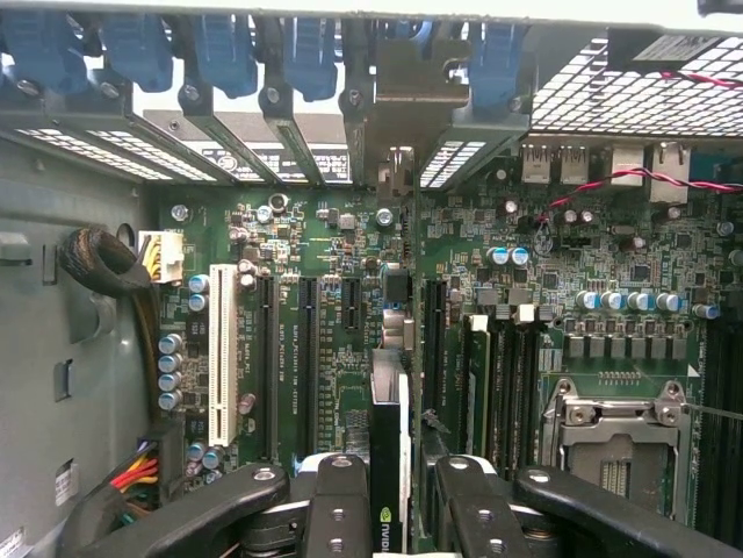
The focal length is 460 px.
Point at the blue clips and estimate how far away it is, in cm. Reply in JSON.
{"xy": [221, 48], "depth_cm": 9.9}
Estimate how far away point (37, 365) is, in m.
0.15
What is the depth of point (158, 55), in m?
0.10
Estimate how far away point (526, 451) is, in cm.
22.8
